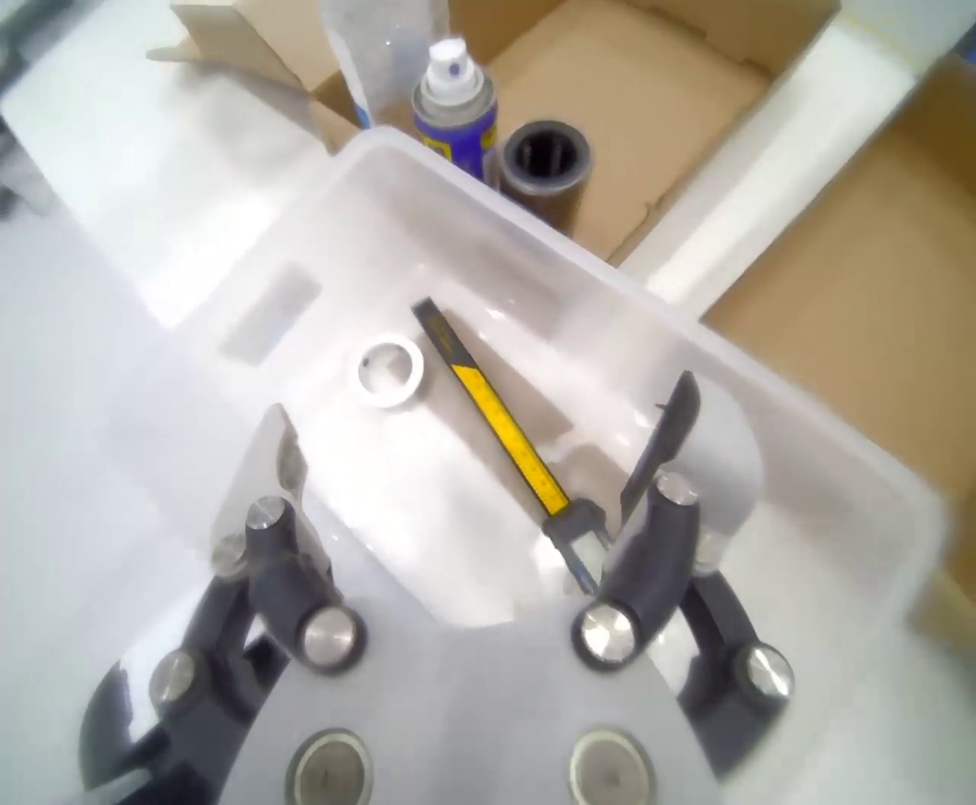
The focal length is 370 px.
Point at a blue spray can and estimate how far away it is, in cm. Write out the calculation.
Position in the image: (454, 114)
Endpoints: (412, 107), (497, 110)
Size in the image = sqrt((497 - 412)**2 + (110 - 107)**2) = 85 px
Real size ~ 4.3 cm
Depth = focal length * real size / size in the image = 370 * 4.3 / 85 = 18.7 cm
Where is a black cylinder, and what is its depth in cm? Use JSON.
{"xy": [546, 162], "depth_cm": 21.1}
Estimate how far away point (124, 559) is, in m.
0.249
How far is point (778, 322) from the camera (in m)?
0.237
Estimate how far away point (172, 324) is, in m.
0.278
